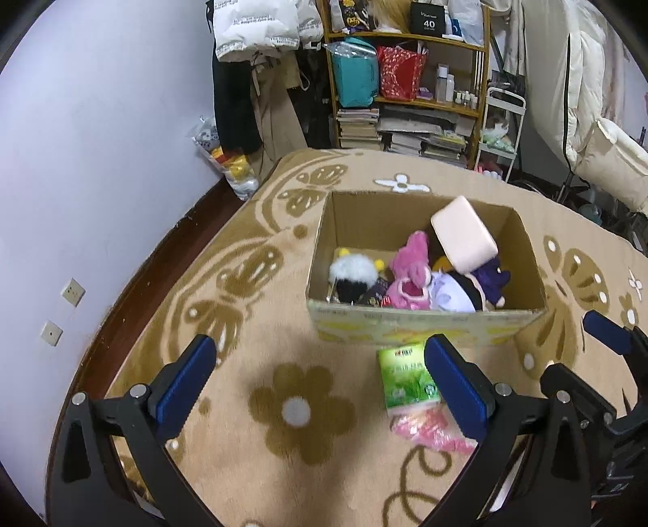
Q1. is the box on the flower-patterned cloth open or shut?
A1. open

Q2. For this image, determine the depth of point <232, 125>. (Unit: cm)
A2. approximately 90.4 centimetres

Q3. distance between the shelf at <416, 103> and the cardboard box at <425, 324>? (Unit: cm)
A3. approximately 106.3 centimetres

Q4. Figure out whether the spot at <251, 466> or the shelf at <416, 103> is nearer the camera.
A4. the spot at <251, 466>

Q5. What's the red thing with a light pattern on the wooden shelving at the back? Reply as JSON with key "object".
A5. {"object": "bag"}

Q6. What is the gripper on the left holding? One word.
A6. nothing

